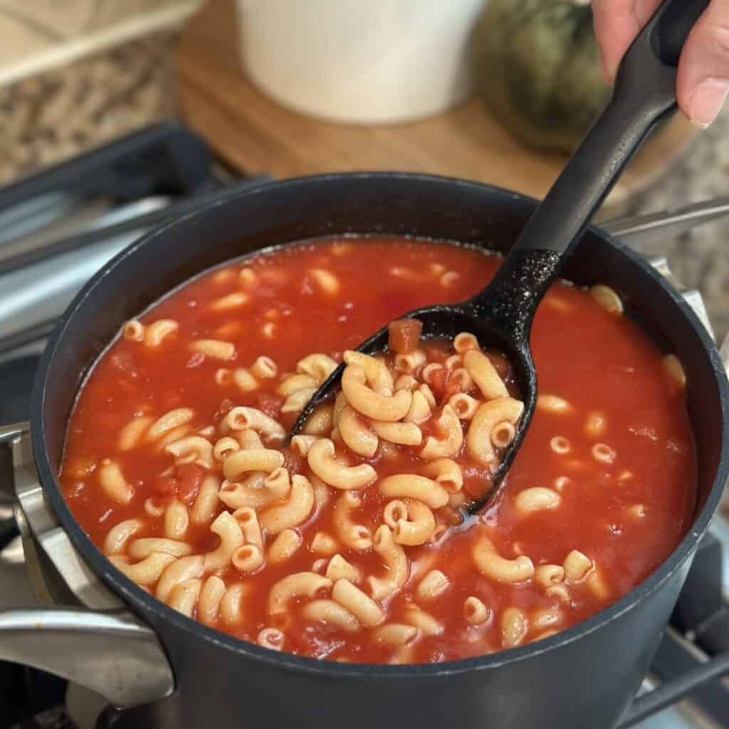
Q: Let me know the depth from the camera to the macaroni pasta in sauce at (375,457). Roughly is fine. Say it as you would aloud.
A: Five hundred fifty-two millimetres
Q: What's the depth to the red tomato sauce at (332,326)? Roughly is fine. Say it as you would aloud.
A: Six hundred eleven millimetres
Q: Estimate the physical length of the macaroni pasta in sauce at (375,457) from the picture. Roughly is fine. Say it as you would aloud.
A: Two hundred eleven millimetres
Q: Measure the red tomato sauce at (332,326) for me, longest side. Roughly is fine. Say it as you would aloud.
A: Two hundred seventeen millimetres
